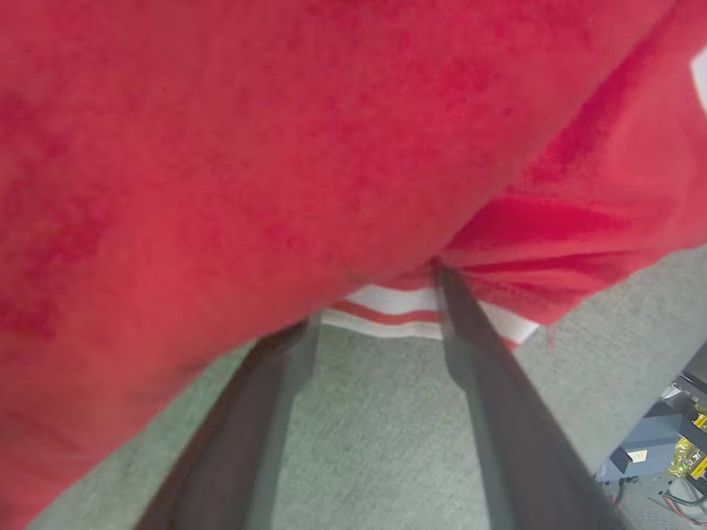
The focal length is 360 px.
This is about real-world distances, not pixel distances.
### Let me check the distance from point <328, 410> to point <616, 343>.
4 in

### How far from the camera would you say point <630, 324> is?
4 in

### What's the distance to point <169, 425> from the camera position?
4 in

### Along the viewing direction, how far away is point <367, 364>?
4 in

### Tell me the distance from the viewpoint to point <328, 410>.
4 in

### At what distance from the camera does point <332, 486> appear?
4 in

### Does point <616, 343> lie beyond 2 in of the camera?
yes

